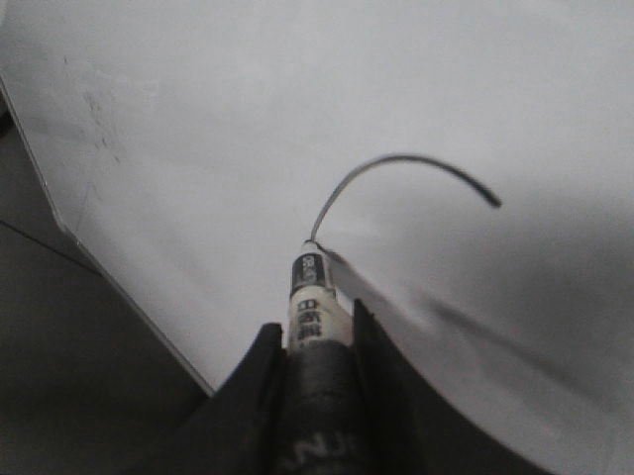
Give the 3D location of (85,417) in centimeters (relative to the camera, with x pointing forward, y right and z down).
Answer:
(101.8, -47.2, 39.5)

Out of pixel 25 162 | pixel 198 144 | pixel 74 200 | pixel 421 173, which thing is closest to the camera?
pixel 421 173

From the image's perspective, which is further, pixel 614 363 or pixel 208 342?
pixel 208 342

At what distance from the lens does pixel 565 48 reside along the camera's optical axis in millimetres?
100

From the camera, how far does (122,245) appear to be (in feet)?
1.600

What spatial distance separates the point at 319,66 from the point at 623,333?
0.114m

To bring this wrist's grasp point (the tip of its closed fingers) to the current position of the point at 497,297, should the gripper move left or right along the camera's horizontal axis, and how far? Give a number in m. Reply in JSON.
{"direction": "right", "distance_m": 0.050}

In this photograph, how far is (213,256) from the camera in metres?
0.306

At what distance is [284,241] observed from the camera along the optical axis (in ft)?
0.747

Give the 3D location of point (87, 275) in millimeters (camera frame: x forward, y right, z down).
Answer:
(873, -402, 88)

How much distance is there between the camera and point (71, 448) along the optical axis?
1031 mm

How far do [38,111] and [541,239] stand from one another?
1.737 ft

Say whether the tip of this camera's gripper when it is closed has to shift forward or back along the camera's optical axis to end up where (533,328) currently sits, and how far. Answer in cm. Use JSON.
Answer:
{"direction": "forward", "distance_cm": 1.9}

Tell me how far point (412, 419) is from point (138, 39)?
0.793 ft

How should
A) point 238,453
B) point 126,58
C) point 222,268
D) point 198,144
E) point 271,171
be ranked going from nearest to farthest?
point 238,453, point 271,171, point 198,144, point 126,58, point 222,268

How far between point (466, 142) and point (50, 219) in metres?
0.805

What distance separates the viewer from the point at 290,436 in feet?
0.229

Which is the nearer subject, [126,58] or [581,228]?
[581,228]

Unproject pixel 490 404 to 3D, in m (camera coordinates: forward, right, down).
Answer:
(0.164, 0.059, 0.059)

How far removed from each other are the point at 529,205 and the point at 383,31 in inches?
2.37

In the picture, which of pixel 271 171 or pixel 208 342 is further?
pixel 208 342

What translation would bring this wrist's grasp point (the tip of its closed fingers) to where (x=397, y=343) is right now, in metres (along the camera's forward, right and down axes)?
(0.076, 0.030, 0.015)

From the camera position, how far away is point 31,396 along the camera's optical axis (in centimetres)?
90.5

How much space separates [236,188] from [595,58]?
0.173 metres

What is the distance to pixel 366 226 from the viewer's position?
0.577 ft

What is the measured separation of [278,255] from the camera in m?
0.239

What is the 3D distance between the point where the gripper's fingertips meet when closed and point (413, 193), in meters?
0.061
